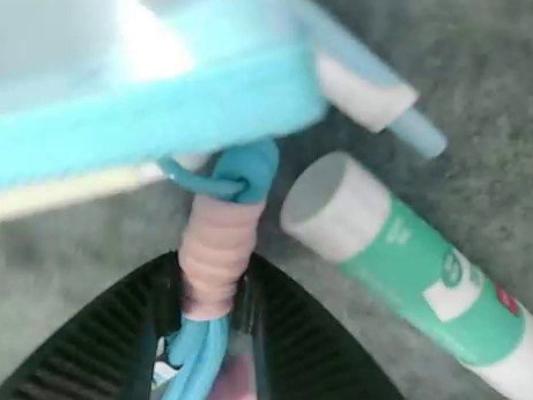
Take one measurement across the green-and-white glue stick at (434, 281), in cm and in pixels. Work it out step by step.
True size ≈ 1.9 cm
Edges: (406, 319), (458, 250)
Apparent size = √((458 - 406)² + (319 - 250)²) = 86 px
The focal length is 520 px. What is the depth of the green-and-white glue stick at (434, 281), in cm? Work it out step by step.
Distance = focal length · true size / apparent size = 520 · 1.9 / 86 = 11.5 cm
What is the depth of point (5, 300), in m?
0.136
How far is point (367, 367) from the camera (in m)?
0.093
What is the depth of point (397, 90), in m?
0.093
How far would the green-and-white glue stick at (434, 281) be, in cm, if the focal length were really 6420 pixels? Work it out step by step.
Distance = focal length · true size / apparent size = 6420 · 1.9 / 86 = 141.8 cm
